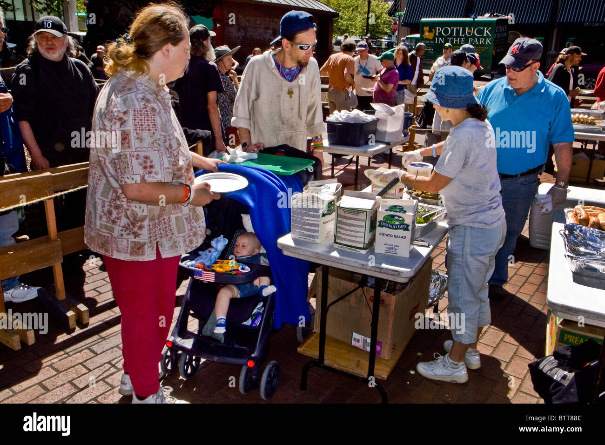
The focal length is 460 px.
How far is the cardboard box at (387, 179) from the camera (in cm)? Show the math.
Edge pixels: (372, 186), (405, 186)
True size ≈ 21.5 cm
Size in pixels = 405 - 372 = 33 px
Distance from the camera = focal length × true size / size in pixels = 460 × 21.5 / 33 = 299.7 cm
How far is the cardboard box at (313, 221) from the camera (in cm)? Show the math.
Edge pixels: (313, 193), (313, 242)
True size ≈ 29.2 cm
Size in pixels = 242 - 193 = 49 px
Distance from the camera = focal length × true size / size in pixels = 460 × 29.2 / 49 = 274.1 cm
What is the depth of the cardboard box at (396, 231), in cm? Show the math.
Edge pixels: (396, 199), (396, 255)
True size ≈ 31.3 cm
Size in pixels = 255 - 199 = 56 px
Distance from the camera = focal length × true size / size in pixels = 460 × 31.3 / 56 = 257.1 cm
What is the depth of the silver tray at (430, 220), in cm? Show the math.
Edge pixels: (421, 204), (421, 236)
True size ≈ 21.1 cm
Size in pixels = 236 - 204 = 32 px
Distance from the camera = focal length × true size / size in pixels = 460 × 21.1 / 32 = 303.3 cm
